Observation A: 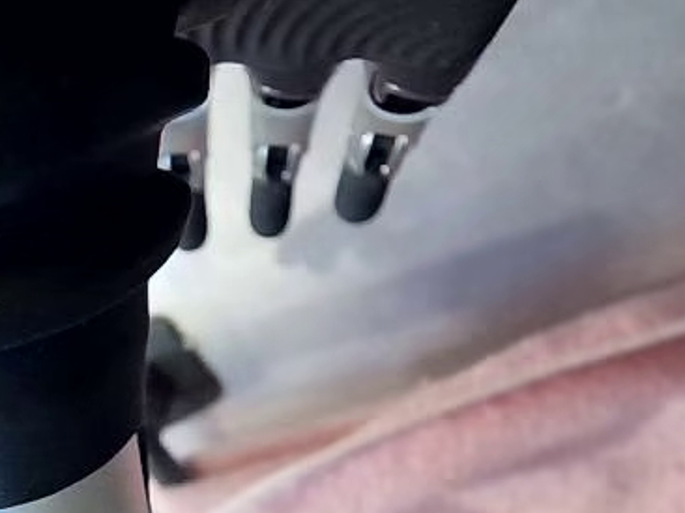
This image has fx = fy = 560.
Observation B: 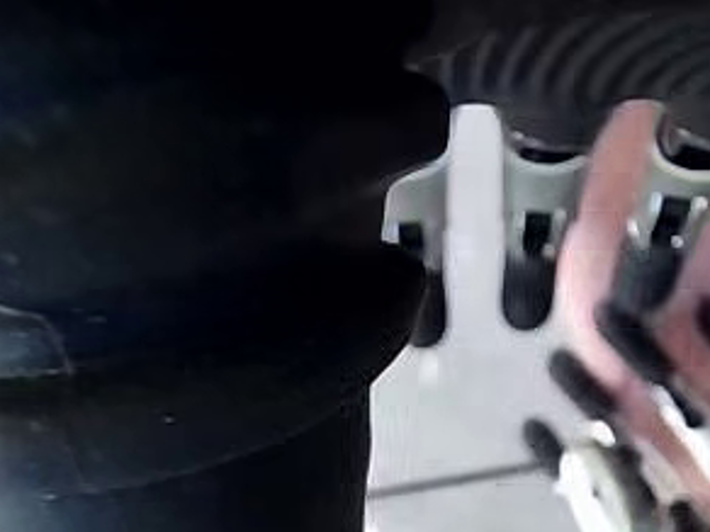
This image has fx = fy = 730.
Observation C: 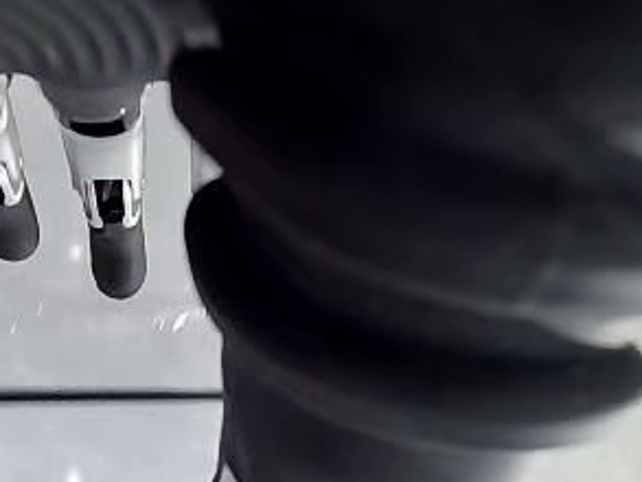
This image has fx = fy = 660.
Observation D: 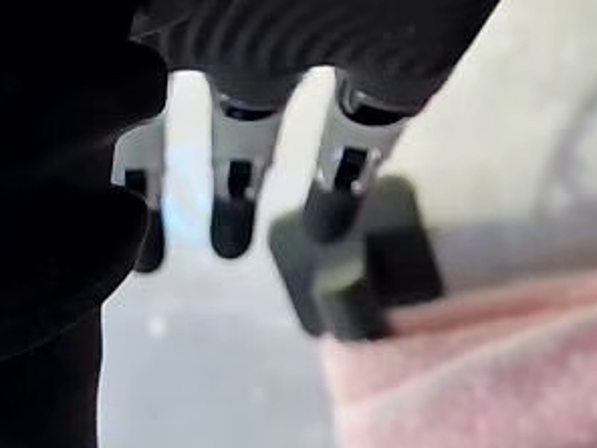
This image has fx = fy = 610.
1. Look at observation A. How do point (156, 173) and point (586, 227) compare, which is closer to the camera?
Point (156, 173)
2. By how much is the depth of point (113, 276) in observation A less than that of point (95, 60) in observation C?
2.8 cm
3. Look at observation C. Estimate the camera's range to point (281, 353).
About 6.5 cm
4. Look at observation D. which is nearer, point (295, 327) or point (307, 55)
Point (307, 55)
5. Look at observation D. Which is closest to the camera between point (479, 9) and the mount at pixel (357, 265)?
Point (479, 9)
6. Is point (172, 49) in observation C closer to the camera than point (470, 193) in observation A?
Yes
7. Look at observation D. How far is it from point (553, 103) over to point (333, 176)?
About 12.9 cm
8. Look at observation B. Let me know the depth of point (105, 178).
About 5.1 cm
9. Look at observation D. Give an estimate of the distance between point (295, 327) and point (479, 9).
About 22.2 cm
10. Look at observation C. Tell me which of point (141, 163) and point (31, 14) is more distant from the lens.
Point (141, 163)
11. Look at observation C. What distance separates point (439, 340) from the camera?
About 6.3 cm
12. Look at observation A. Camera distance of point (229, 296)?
About 29.6 cm
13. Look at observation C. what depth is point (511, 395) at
About 6.4 cm
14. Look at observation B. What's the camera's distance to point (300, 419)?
About 6.4 cm
